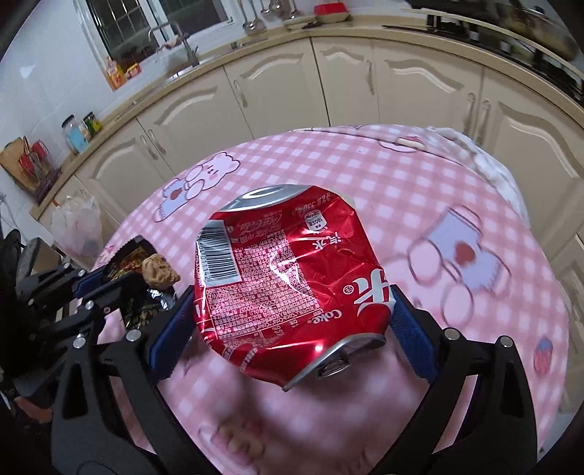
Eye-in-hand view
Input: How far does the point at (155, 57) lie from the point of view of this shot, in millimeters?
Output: Approximately 939 mm.
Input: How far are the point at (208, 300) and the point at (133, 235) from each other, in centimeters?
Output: I get 24.0 cm.
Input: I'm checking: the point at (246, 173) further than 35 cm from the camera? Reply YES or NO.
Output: NO
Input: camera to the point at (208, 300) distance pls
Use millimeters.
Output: Roughly 94 mm from the viewpoint.
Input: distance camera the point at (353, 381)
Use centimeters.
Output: It's 10.9 cm away.
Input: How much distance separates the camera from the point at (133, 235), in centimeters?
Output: It's roughly 25.2 cm from the lens.
